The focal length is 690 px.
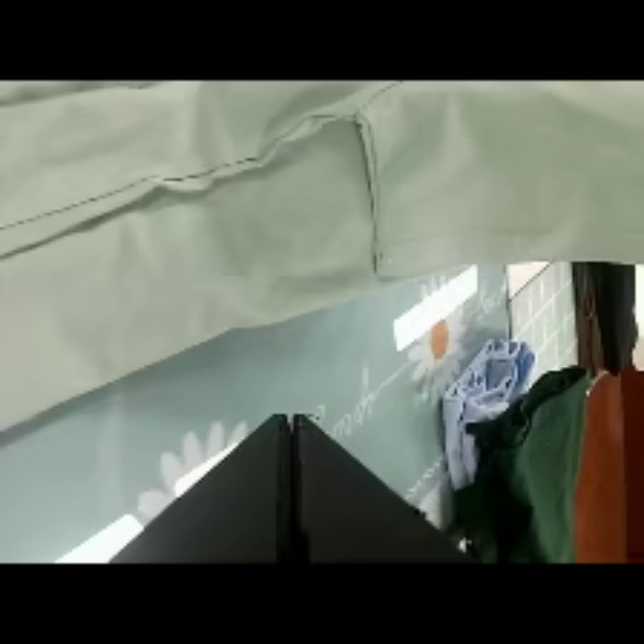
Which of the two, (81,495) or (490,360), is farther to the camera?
(490,360)

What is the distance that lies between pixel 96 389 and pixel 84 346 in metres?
0.022

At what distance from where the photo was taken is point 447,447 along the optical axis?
63.8 centimetres

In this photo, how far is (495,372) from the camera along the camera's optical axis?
0.698 meters

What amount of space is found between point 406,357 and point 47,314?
13.46 inches

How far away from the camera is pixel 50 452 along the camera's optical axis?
305mm

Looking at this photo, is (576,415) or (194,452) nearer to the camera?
(194,452)

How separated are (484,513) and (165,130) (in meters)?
0.470

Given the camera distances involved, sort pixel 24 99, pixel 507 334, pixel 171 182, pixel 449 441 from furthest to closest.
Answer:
pixel 507 334 > pixel 449 441 > pixel 171 182 > pixel 24 99

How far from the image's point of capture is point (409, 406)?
583mm

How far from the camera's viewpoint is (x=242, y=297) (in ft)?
1.328

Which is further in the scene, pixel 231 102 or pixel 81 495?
pixel 231 102

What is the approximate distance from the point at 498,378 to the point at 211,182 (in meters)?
0.422

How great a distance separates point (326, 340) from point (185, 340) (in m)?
0.135

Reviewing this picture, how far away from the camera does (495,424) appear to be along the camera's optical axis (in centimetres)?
62.6

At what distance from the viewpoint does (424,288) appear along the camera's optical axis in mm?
598

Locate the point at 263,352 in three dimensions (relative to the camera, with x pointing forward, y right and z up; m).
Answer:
(0.423, -0.023, -0.012)

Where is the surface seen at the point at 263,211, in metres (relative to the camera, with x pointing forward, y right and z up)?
(0.415, -0.022, 0.073)

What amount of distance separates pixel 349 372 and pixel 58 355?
0.245 m

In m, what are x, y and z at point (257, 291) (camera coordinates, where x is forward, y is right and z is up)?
(0.415, -0.026, 0.025)

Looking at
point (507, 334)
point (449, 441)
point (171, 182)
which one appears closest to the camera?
point (171, 182)

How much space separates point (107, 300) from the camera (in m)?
0.326

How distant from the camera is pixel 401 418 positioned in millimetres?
572
